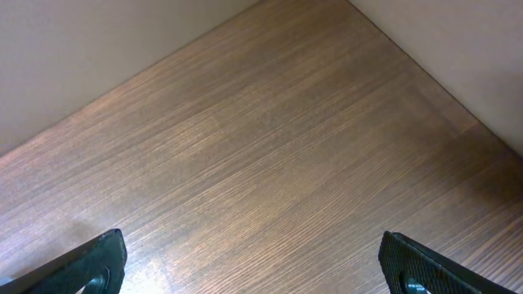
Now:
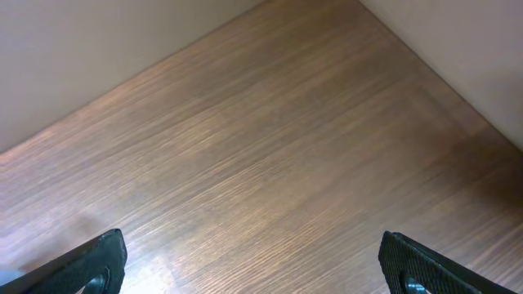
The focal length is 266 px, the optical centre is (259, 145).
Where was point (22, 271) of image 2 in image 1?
[15, 278]
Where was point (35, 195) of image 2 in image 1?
[28, 202]
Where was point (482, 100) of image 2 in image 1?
[473, 98]
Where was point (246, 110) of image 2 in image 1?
[238, 113]
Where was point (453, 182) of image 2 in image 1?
[446, 181]
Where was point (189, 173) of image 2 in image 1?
[182, 177]
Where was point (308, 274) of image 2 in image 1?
[302, 276]
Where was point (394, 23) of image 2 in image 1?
[384, 23]
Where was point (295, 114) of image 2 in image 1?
[287, 116]
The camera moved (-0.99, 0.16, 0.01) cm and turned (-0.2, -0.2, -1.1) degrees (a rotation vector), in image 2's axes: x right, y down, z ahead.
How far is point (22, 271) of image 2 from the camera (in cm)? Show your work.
Same point in image 1: (15, 278)
Lens distortion: small
Without the rotation = (15, 278) rotated by (0.2, 0.2, 1.1) degrees = (15, 272)
Parallax in x = 15 - 22 = -7 px, too small to triangulate
Estimated depth ≈ 37.3 cm
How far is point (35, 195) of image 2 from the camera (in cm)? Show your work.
Same point in image 1: (28, 202)
Lens distortion: small
Without the rotation = (28, 202) rotated by (0.2, 0.2, 1.1) degrees = (29, 196)
Parallax in x = 29 - 35 = -6 px, too small to triangulate
Estimated depth ≈ 40.8 cm
